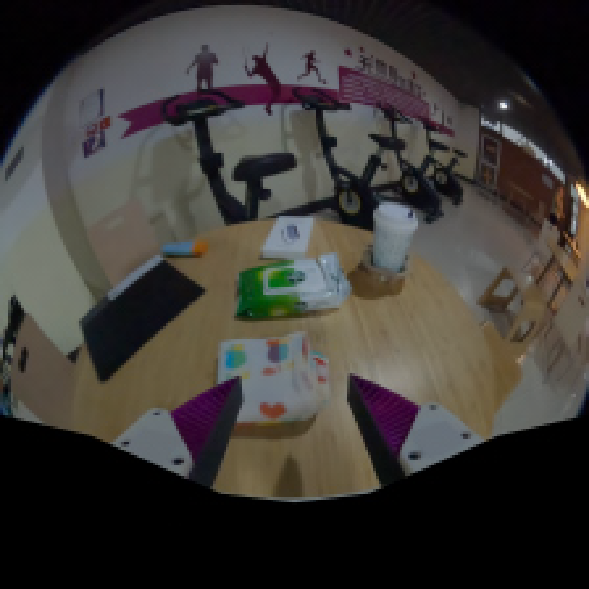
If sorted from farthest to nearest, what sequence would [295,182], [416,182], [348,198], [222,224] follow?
[416,182]
[295,182]
[222,224]
[348,198]

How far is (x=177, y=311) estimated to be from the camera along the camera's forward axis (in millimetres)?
436

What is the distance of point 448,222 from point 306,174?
2070 millimetres

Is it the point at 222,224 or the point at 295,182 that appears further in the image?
the point at 295,182

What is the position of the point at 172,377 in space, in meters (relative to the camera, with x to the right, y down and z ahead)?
(-0.208, 0.142, 0.332)

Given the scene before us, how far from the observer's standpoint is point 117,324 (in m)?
0.402

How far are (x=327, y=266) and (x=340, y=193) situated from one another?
5.783 feet

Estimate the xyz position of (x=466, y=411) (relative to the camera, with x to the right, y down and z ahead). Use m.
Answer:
(0.279, 0.191, 0.252)

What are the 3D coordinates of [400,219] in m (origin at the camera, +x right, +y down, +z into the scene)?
(0.197, -0.138, 0.380)

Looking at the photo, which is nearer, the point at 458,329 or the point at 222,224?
the point at 458,329

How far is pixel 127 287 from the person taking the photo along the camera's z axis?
48.4 centimetres

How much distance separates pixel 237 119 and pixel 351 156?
1.561 metres

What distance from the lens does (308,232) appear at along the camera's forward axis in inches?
23.40

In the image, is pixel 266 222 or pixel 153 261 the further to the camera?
pixel 266 222

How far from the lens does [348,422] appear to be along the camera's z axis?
27.9cm

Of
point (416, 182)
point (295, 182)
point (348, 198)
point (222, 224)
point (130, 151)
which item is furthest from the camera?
point (416, 182)

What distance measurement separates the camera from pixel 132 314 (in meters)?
0.427

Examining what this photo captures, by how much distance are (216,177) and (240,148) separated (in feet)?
2.172

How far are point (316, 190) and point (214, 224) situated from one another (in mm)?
1257

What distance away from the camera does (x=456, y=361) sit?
325 mm

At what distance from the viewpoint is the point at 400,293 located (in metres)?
0.458

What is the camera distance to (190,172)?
1593 mm

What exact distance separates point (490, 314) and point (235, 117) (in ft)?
9.058
